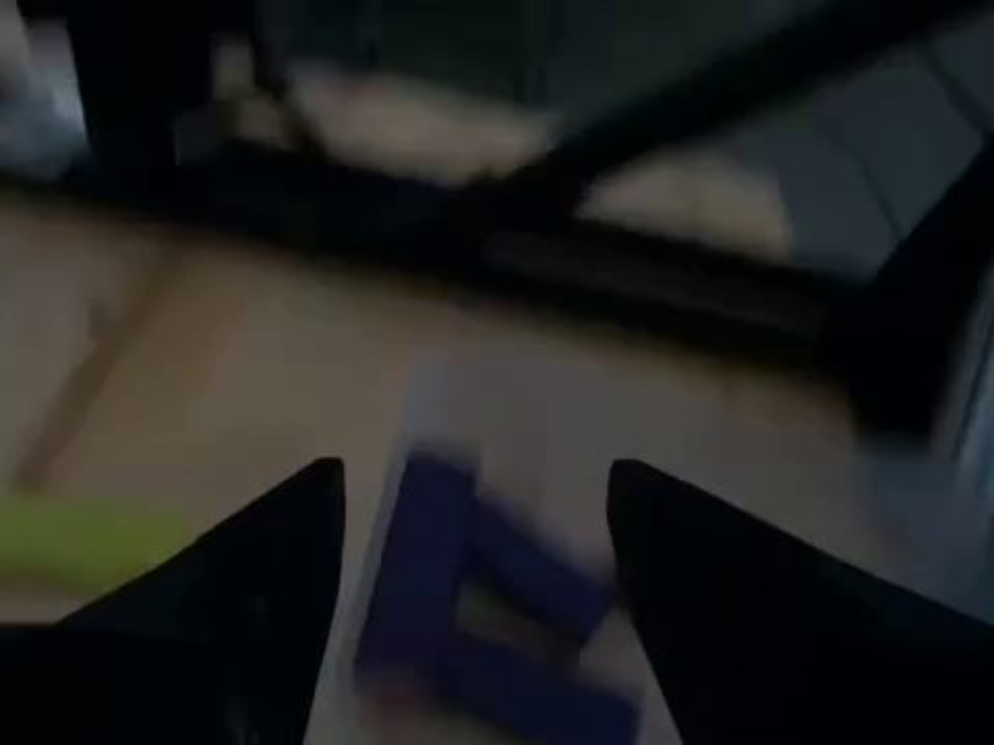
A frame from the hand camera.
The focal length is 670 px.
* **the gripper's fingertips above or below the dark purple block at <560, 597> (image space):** Above.
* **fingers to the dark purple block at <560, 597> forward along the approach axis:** 5.9 centimeters.
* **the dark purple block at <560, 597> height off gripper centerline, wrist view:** Down 6.6 centimeters.
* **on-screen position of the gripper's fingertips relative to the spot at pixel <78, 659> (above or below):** Above.
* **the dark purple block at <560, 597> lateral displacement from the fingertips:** Right 2.9 centimeters.
